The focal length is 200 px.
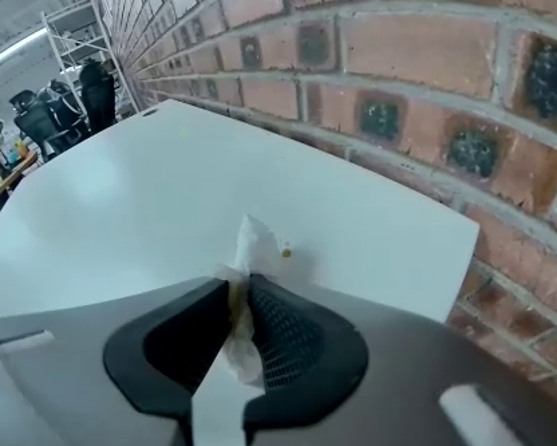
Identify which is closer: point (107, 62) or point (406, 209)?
point (406, 209)

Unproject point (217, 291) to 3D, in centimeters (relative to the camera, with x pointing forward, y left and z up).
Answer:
(9.7, 2.9, -3.5)

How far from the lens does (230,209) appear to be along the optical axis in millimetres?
177

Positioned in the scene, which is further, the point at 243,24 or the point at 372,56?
the point at 243,24

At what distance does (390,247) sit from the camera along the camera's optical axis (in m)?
0.138

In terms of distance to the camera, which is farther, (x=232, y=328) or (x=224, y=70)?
(x=224, y=70)

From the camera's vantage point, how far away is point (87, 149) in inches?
14.23

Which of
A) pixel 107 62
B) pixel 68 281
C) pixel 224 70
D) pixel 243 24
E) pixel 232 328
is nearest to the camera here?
pixel 232 328

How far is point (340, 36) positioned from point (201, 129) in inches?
10.49

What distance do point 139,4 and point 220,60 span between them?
0.488 m

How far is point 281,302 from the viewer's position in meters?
0.087

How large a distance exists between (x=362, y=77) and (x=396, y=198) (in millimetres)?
105

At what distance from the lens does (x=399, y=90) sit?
0.408ft

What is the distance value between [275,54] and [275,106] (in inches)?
2.71

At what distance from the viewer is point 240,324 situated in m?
0.111

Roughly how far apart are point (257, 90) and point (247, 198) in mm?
167

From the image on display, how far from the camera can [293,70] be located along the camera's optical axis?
6.97 inches

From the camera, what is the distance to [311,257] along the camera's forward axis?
0.463 ft

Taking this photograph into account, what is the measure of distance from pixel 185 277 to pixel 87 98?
1662 millimetres

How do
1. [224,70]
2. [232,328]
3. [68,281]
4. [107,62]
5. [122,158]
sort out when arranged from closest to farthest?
[232,328], [68,281], [224,70], [122,158], [107,62]

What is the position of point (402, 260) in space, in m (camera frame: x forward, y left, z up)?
(0.131, -0.082, -0.027)

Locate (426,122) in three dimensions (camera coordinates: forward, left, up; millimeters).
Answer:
(126, -114, 68)

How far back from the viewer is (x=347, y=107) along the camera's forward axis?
0.167 meters
